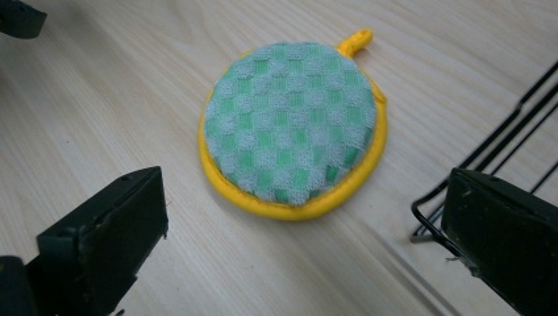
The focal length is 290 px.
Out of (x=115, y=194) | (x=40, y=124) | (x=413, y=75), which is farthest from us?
(x=40, y=124)

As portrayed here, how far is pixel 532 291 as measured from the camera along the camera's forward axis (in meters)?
0.061

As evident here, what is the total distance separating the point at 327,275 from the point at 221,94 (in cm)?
12.7

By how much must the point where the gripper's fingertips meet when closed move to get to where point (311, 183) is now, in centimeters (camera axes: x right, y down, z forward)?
(0.9, 0.8, 4.4)

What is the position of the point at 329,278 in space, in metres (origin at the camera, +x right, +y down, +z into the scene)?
(0.030, 0.071, 0.167)

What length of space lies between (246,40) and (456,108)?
16.1 centimetres

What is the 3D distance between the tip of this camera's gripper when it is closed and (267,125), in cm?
6.3

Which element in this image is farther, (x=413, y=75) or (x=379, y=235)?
(x=413, y=75)

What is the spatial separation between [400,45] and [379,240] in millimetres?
142

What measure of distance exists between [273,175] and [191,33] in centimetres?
15.3

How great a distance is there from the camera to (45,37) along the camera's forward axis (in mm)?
252

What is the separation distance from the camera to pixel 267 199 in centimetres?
16.0

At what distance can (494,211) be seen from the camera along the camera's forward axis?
0.070 m

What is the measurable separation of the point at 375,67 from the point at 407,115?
4.2cm

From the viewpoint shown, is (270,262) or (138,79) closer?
(270,262)

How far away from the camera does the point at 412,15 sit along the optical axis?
0.718ft

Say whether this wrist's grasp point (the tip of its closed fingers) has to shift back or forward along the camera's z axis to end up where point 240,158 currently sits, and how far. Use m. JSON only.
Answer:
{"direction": "forward", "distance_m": 0.052}

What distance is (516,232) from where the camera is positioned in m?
0.064

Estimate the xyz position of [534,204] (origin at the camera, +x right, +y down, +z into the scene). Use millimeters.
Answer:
(58, 11, 65)

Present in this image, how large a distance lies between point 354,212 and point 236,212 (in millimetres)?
75

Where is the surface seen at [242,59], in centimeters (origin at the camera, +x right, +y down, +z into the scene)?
(-2.3, -6.3, 18.3)

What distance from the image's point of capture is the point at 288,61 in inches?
7.03

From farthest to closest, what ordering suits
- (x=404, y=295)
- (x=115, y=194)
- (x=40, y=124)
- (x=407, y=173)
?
1. (x=40, y=124)
2. (x=407, y=173)
3. (x=404, y=295)
4. (x=115, y=194)

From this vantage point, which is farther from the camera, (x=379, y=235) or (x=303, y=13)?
(x=303, y=13)

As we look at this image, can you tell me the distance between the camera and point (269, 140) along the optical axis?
16.5cm

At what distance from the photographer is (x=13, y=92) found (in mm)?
236

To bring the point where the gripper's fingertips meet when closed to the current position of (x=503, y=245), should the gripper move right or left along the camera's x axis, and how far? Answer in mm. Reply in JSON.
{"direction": "right", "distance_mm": 45}
